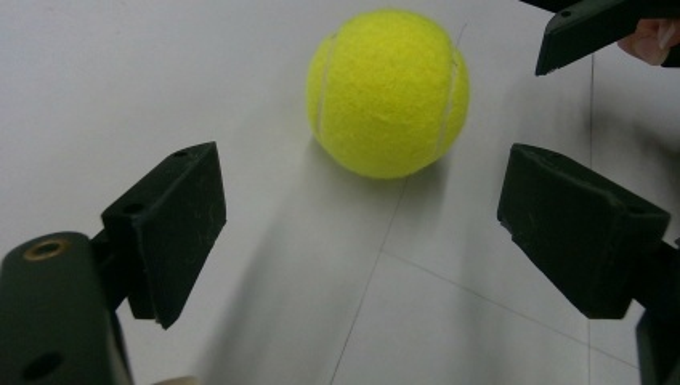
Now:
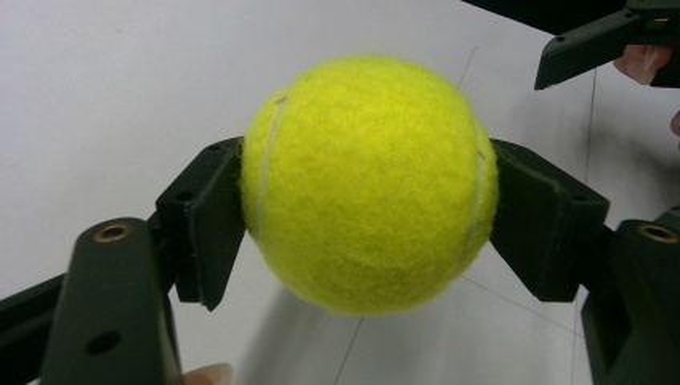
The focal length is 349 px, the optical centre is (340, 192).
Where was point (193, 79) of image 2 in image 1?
[140, 59]
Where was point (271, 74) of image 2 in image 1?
[235, 53]
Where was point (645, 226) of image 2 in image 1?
on the gripper
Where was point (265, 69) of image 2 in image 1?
[227, 48]
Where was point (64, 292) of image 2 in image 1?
on the gripper
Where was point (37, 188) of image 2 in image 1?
out of view
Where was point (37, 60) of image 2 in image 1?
out of view
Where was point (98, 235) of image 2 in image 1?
on the gripper
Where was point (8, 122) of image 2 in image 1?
out of view
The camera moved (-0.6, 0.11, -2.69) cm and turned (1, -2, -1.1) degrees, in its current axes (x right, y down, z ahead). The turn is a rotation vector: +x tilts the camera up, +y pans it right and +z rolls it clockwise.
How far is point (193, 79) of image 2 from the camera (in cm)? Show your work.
Same point in image 1: (140, 59)
Lens distortion: small
With the camera's turn undone = (140, 59) rotated by (-1, 2, 1.1) degrees = (160, 65)
Parallax in x = 160 − 193 = -33 px
Pixels from centre = 160 − 340 = -180 px
Depth = (focal length × move right − pixels from centre × move ahead) / parallax = (349 × (-0.6) − (-180) × (-2.69)) / (-33) = (-209.4 − 484.2) / (-33) = -693.6 / (-33) = 21.0 cm
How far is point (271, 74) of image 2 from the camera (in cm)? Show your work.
Same point in image 1: (235, 53)
Lens distortion: small
With the camera's turn undone = (235, 53) rotated by (-1, 2, 1.1) degrees = (251, 59)
Parallax in x = 251 − 271 = -20 px
Pixels from centre = 251 − 340 = -89 px
Depth = (focal length × move right − pixels from centre × move ahead) / parallax = (349 × (-0.6) − (-89) × (-2.69)) / (-20) = (-209.4 − 239.41) / (-20) = -448.81 / (-20) = 22.4 cm
